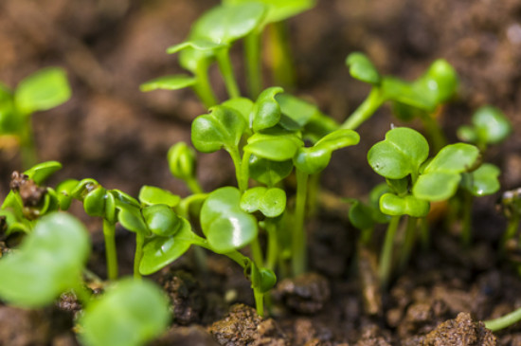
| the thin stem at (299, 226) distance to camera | 16.2 centimeters |
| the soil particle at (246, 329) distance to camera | 14.8 centimeters |
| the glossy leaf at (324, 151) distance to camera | 13.7 centimeters |
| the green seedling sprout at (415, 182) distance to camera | 14.5 centimeters |
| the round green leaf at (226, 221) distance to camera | 13.7 centimeters |
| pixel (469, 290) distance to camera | 17.2 centimeters |
